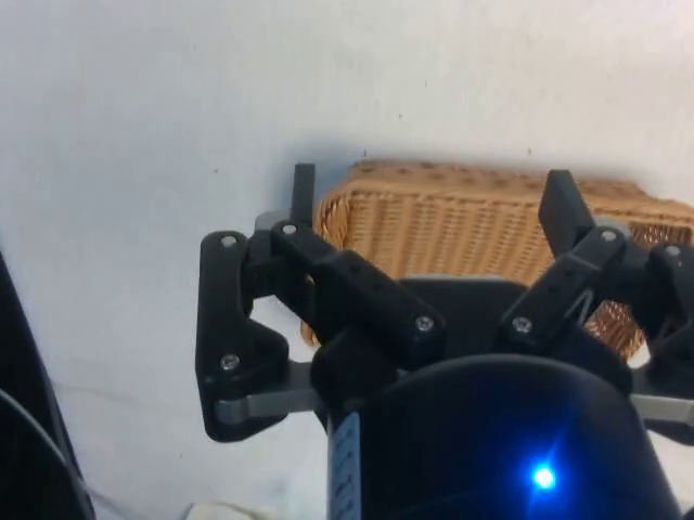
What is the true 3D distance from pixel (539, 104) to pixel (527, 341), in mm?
391 mm or so.
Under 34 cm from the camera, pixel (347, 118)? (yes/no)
No.
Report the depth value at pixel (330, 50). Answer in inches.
17.5 in, roughly.
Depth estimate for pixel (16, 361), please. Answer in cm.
Close to 64.7 cm.
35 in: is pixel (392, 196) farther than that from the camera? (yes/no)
No.
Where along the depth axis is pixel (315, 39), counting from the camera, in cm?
I'd estimate 43.9 cm.
